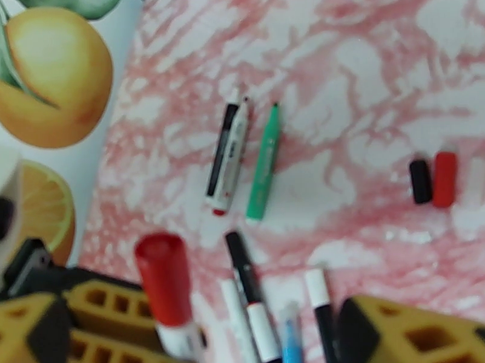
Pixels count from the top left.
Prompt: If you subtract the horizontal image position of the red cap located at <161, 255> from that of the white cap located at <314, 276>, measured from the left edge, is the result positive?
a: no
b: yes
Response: b

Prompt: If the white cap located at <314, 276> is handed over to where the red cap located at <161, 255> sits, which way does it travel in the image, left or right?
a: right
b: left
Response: b

